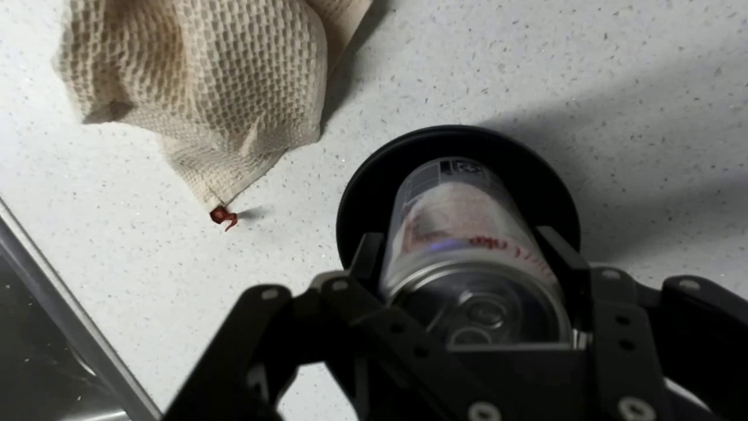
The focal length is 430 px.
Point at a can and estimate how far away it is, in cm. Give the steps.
Location: (456, 222)
Opposite edges: (385, 252), (539, 248)
Size in the image = sqrt((539 - 385)^2 + (252 - 248)^2) = 154 px
Physical size: about 4.9 cm
Depth = focal length * physical size / size in the image = 430 * 4.9 / 154 = 13.7 cm
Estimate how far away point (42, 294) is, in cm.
38.2
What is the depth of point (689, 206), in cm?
24.5
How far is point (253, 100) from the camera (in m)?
0.22
